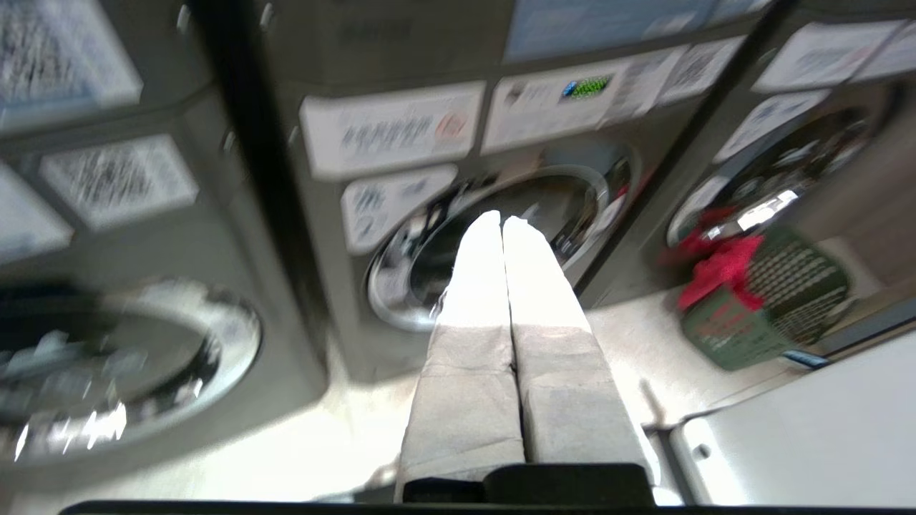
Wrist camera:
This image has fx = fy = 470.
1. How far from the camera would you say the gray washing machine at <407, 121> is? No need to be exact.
Approx. 0.52 m.
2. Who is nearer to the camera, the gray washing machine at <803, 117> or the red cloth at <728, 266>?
The gray washing machine.
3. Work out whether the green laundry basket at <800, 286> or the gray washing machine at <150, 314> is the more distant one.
The green laundry basket.
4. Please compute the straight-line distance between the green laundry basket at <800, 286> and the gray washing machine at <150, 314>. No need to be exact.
Approx. 1.70 m.
